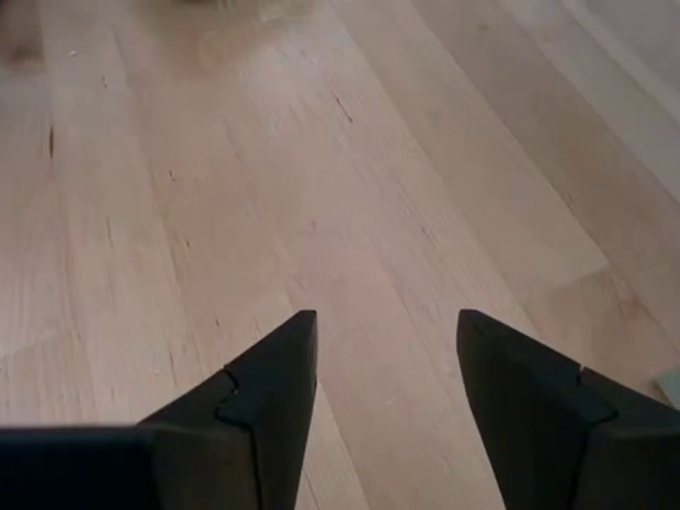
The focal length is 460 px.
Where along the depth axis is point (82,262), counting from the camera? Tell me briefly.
Looks like 9.2 inches.
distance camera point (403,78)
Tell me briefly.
It's roughly 10.6 inches from the lens.
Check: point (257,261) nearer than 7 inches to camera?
No
